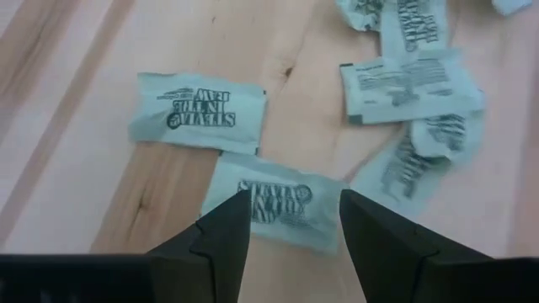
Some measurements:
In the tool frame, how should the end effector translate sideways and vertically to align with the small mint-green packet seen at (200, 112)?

left by 4.3 cm and up by 2.9 cm

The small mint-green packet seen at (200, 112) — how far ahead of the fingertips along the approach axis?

3.0 cm

